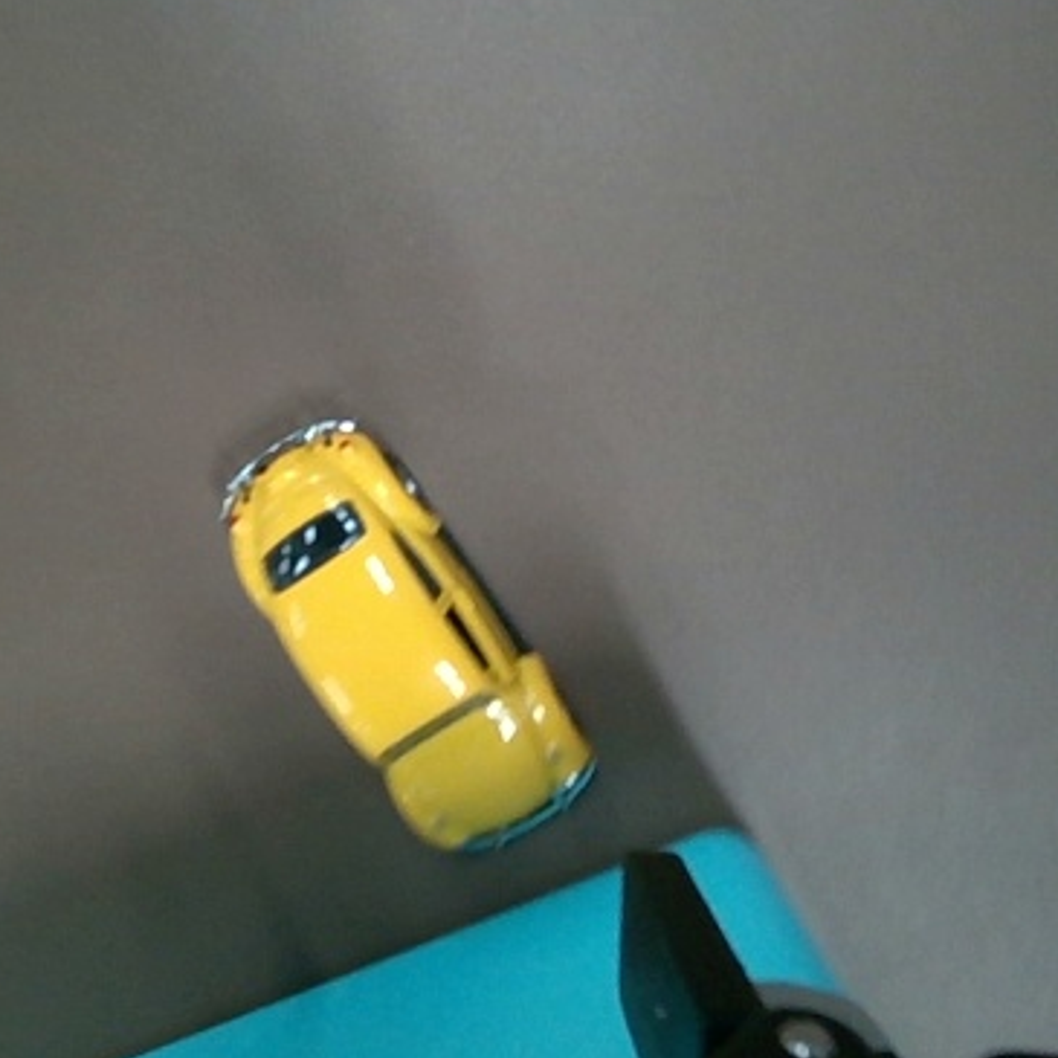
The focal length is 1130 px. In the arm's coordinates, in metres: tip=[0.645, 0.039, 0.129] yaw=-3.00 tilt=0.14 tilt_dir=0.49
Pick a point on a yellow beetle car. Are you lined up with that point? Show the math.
Yellow beetle car: at (386, 621)
Going straight down, the gripper lands at: (376, 672)
Offset right in the picture ≈ 0.003 m
Offset up in the picture ≈ 0.012 m
Picture right, in the arm's axes = (cos(yaw), sin(yaw)) = (cos(-3.00), sin(-3.00)) = (-0.990, -0.141)
Picture up, in the arm's axes = (-sin(yaw), cos(yaw)) = (0.141, -0.990)
Move = offset right * picture right + offset up * picture up = 0.003 * (-0.990, -0.141) + 0.012 * (0.141, -0.990) = (-0.001, -0.012) m
New position = tip + move = (0.645, 0.039) + (-0.001, -0.012) = (0.644, 0.027) m
Length of the move = sqrt((-0.001)^2 + (-0.012)^2) = 0.012 m
Lined up (within 0.02 m)? 0.012 < 0.02, so yes
